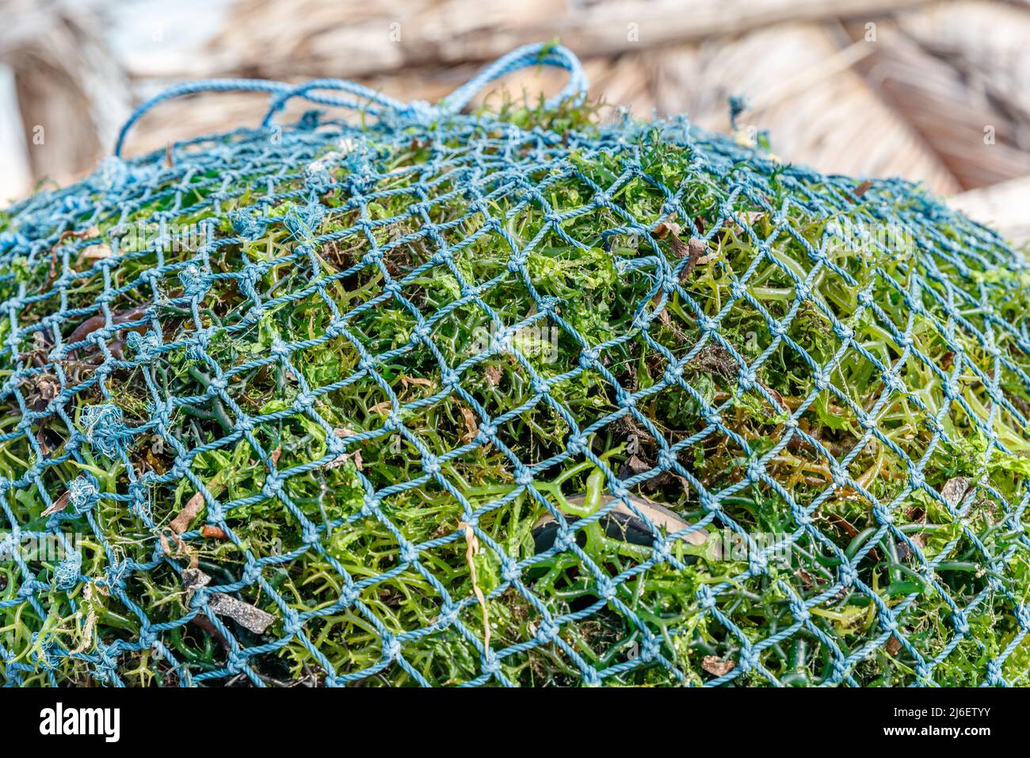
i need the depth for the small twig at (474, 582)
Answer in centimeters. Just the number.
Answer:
35.5
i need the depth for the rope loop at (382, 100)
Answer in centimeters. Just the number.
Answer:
51.5
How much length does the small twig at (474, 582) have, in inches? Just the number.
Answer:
1.6
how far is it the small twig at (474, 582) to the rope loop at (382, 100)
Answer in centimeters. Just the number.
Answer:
24.5
